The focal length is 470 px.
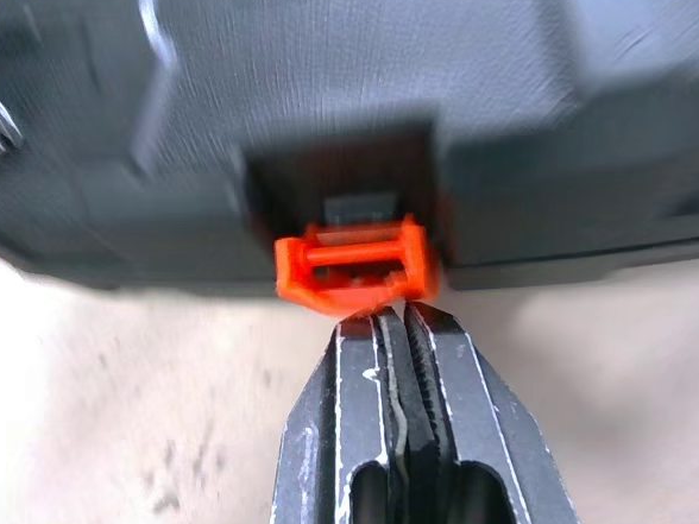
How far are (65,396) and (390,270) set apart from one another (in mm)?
128

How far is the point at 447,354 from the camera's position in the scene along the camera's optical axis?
70 mm

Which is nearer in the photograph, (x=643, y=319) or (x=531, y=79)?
(x=531, y=79)

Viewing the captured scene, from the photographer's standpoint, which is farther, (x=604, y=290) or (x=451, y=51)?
(x=604, y=290)

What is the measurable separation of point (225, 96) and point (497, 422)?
0.076 metres

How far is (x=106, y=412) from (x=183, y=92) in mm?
107

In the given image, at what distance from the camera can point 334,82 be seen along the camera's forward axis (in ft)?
0.281

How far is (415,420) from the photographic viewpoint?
0.064m

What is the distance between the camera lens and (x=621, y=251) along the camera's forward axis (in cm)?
9.5

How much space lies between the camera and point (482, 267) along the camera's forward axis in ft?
0.340

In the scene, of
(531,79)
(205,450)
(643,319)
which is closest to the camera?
(531,79)

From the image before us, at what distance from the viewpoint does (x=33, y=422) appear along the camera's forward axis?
5.99 inches

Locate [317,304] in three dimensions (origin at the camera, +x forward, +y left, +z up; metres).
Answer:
(0.090, 0.006, -0.008)

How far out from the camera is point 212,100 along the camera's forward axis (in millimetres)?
93

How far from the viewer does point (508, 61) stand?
76 millimetres

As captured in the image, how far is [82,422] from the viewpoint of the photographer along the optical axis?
14.7 centimetres

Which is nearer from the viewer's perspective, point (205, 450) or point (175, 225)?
point (175, 225)

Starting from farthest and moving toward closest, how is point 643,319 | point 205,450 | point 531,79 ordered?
point 205,450
point 643,319
point 531,79

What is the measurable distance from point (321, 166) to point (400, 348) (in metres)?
0.037

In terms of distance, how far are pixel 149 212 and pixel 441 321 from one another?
6.0 cm

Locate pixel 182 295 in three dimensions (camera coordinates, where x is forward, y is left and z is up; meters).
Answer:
(0.154, 0.056, -0.011)

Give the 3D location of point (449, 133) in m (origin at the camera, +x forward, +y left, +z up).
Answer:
(0.076, -0.016, 0.021)

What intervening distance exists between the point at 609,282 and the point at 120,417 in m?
0.144
